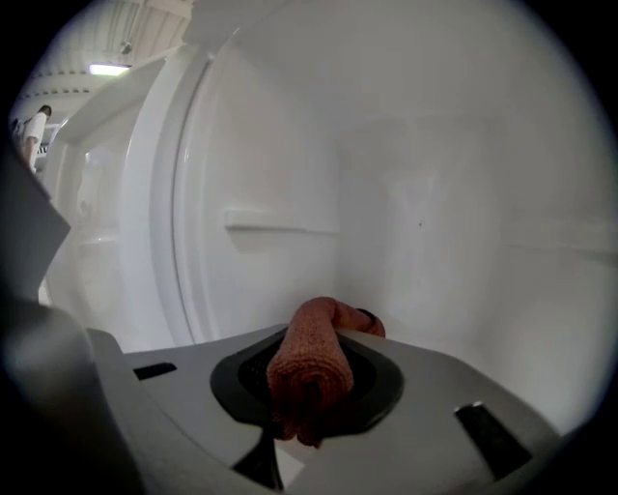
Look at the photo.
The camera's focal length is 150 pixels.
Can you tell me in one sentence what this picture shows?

A wrist or gripper camera view shows a reddish-brown rolled item at a grey gripper, in front of a smooth white hollow interior, with a bright ceiling light and part of a person in the background at the upper left.

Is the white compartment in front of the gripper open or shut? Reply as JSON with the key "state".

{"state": "open"}

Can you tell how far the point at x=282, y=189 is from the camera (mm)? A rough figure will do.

120 millimetres

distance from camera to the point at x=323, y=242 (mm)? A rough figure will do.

159 millimetres

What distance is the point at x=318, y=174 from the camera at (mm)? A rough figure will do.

146 millimetres

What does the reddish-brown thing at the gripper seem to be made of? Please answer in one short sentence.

It seems to be made of a soft, textured fabric.

